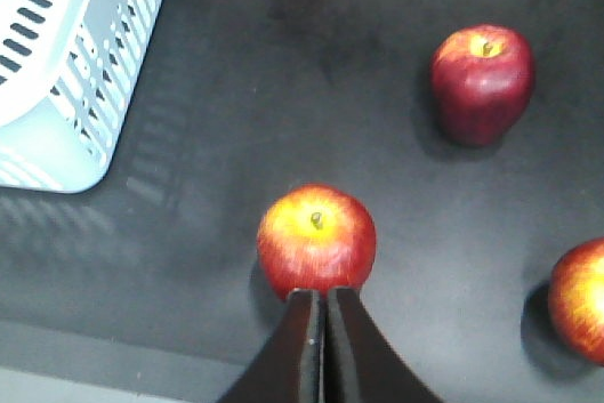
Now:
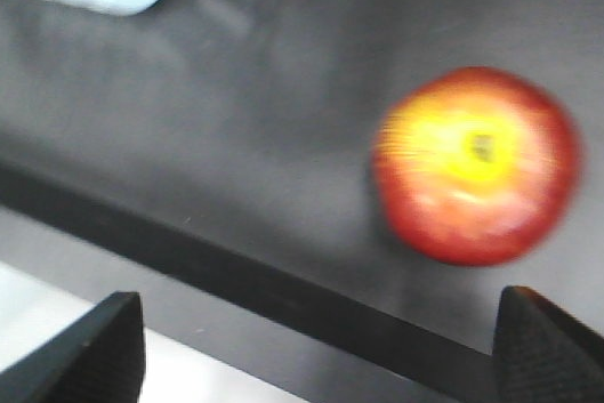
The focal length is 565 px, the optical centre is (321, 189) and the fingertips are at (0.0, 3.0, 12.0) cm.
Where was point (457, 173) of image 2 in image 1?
[303, 234]
